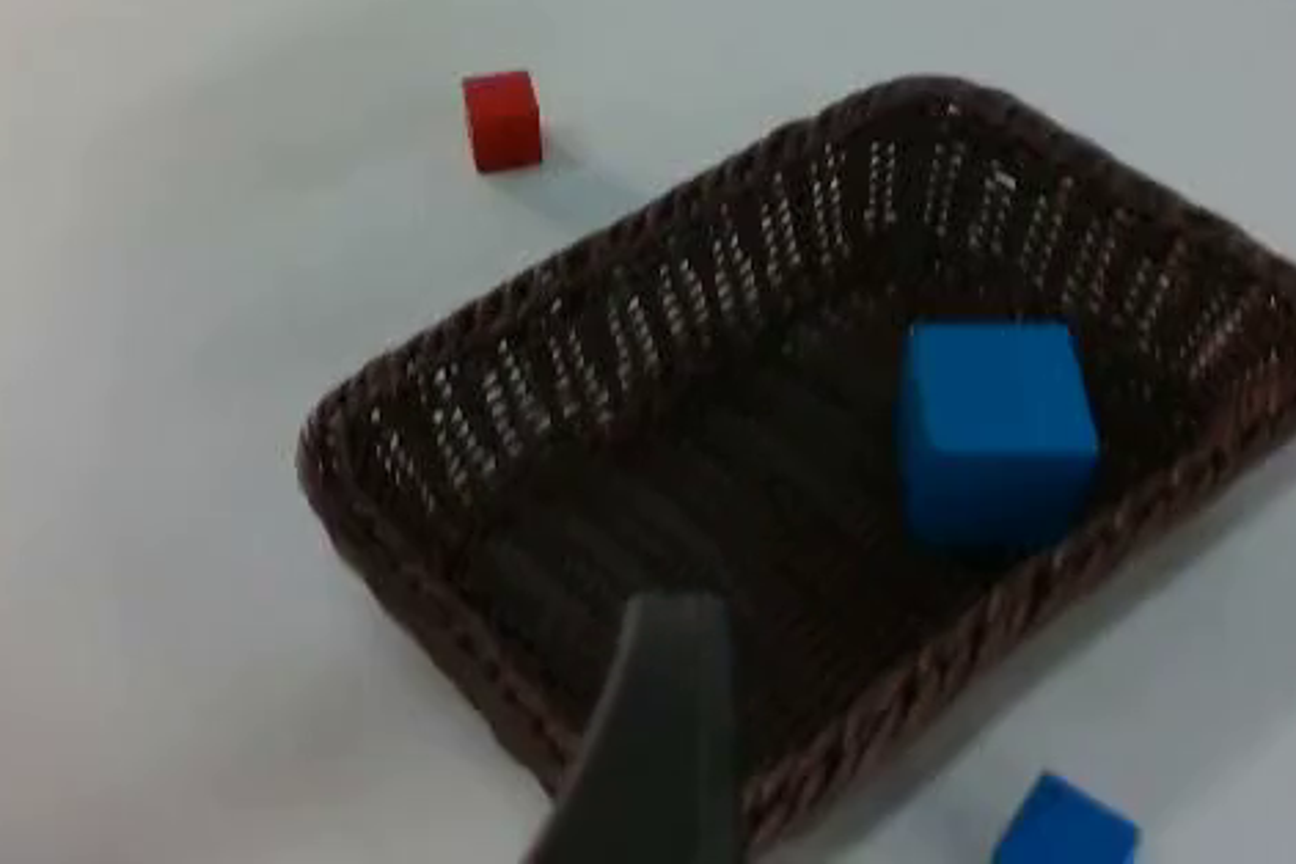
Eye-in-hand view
Considering true physical size, which is larger: the brown wicker basket @ (653, 411) or the small red block @ (502, 100)? -> the brown wicker basket
Reply with right or left: which side of the small red block @ (502, 100) is the small blue block @ (997, 436) on in the image? -> right
Taking the brown wicker basket @ (653, 411) as the starting point, is the small red block @ (502, 100) up or down in the frame? -> up
